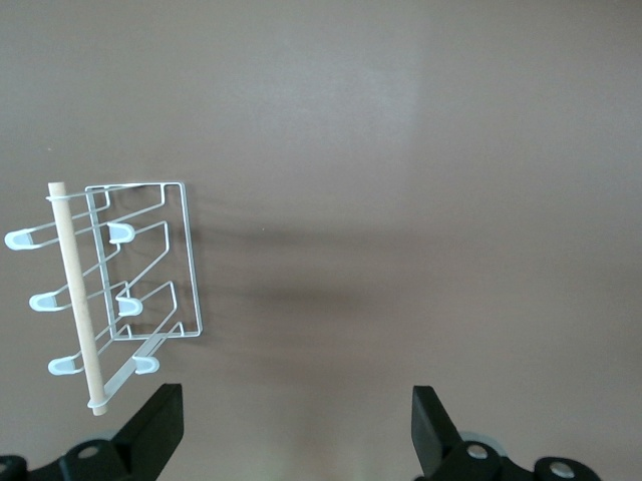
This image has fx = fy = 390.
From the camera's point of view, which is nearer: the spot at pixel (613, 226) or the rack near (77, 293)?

the rack near (77, 293)

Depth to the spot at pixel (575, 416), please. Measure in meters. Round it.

0.62 meters

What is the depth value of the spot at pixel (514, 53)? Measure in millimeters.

489 millimeters

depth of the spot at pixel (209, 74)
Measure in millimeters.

492 millimeters

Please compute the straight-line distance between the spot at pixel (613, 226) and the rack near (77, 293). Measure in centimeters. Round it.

68 centimeters

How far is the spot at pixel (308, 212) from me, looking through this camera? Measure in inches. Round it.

21 inches

